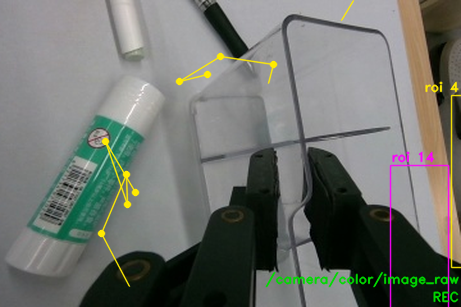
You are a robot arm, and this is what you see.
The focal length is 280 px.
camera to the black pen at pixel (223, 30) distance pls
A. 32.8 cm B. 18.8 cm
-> B. 18.8 cm
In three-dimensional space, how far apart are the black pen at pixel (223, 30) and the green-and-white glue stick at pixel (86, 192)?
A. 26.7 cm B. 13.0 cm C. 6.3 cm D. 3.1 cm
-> B. 13.0 cm
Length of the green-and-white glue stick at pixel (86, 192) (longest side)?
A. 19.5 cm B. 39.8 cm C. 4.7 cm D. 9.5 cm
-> D. 9.5 cm
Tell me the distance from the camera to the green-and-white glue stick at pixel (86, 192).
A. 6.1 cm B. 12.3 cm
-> B. 12.3 cm
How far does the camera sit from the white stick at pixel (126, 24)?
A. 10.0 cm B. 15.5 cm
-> B. 15.5 cm
